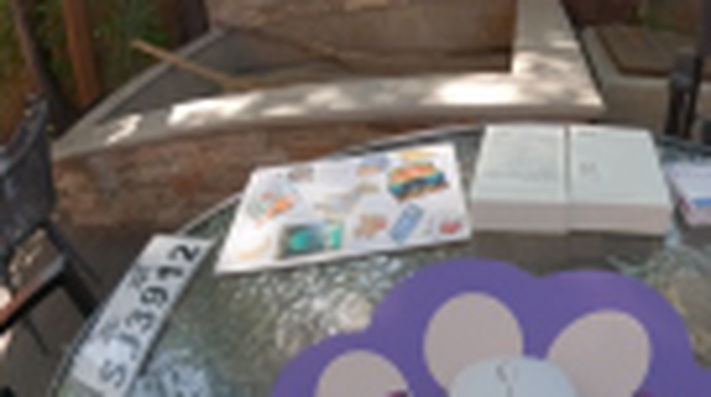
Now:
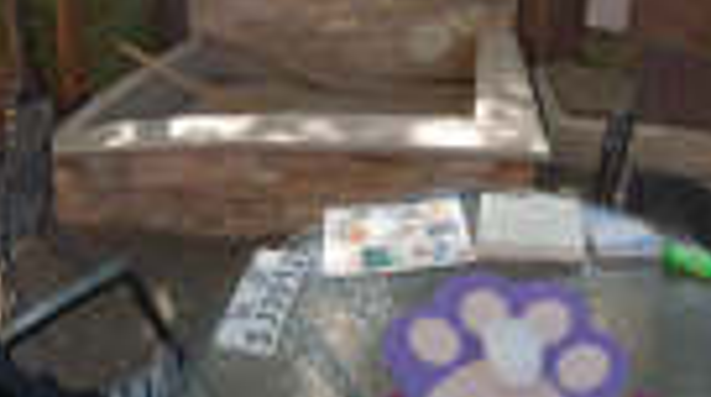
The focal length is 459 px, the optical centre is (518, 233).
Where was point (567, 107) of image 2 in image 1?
[620, 65]
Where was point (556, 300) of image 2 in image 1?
[622, 310]
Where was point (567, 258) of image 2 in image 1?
[637, 227]
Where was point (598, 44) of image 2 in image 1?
[649, 3]
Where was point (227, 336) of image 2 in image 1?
[85, 368]
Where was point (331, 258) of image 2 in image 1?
[236, 243]
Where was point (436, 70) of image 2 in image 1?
[476, 40]
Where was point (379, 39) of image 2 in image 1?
[410, 11]
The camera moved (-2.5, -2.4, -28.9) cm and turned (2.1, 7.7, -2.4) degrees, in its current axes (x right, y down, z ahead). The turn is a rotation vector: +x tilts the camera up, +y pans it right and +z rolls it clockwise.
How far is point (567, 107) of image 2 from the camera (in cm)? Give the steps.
In image 1: (620, 65)
Lens distortion: too large to triangulate
Depth by eye ≈ 242.5 cm
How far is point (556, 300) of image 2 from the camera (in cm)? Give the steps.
In image 1: (622, 310)
Lens distortion: small
Corrected for the turn = (622, 310) rotated by (-2.1, -7.7, 2.4) degrees = (556, 329)
Shift in y = 329 - 300 = 29 px
Pixels from centre = 329 - 233 = 96 px
Depth = (focal length · move down - pixels from centre · move ahead) / shift = (459 · (-2.4) - 96 · (-28.9)) / 29 = (-1101.6 - (-2774.4)) / 29 = 1672.8 / 29 = 57.7 cm
